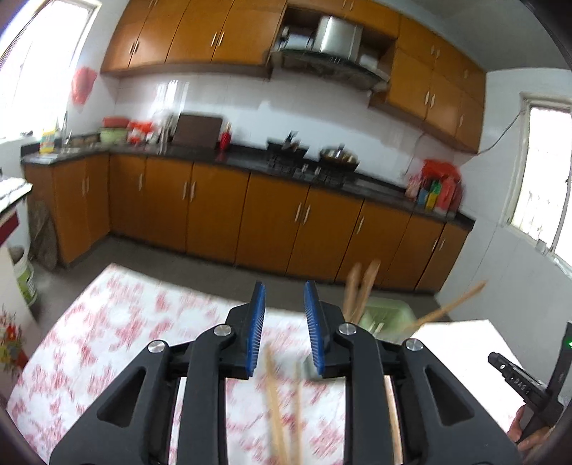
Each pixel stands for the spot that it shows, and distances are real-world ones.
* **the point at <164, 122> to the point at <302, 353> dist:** 1.95 meters
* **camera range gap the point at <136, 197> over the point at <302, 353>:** 0.95 meters
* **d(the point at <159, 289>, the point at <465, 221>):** 2.16 meters
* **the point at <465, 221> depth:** 1.48 meters
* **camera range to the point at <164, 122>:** 1.51 meters
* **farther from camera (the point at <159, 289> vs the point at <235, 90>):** The point at <235, 90>
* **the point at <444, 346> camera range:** 0.39 meters
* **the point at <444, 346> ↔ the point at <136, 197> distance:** 1.78 meters
